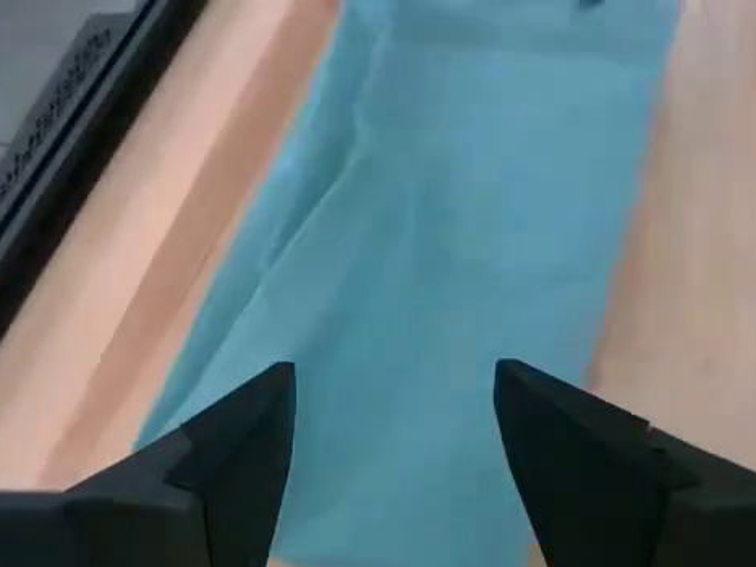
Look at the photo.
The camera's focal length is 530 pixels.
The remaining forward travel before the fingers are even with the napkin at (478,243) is 8.8 centimeters.
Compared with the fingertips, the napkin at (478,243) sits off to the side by 3.6 centimeters to the right.
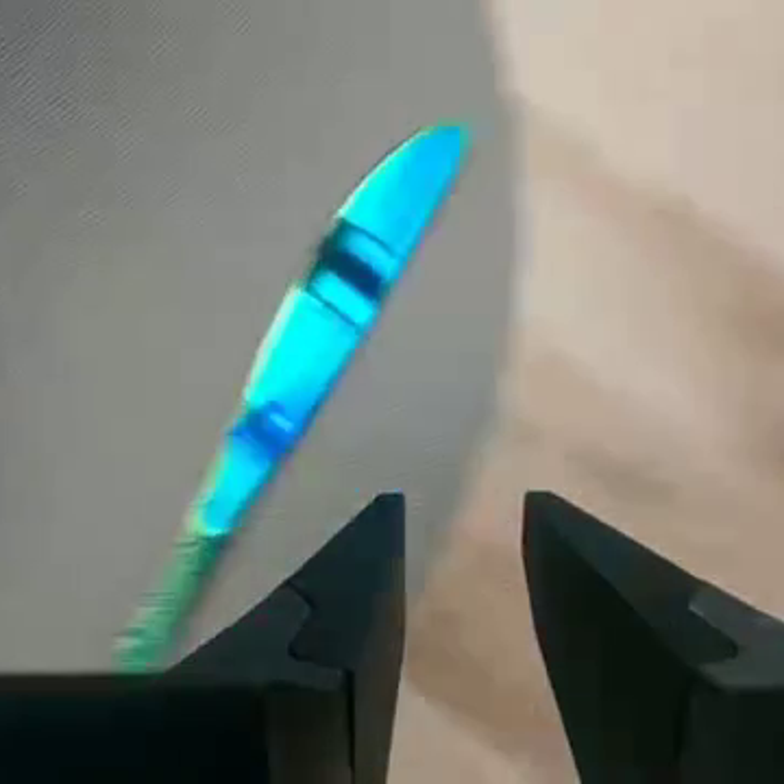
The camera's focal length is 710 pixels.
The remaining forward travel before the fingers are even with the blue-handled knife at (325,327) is 7.7 centimeters.
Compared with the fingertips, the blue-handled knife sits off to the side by 2.8 centimeters to the left.
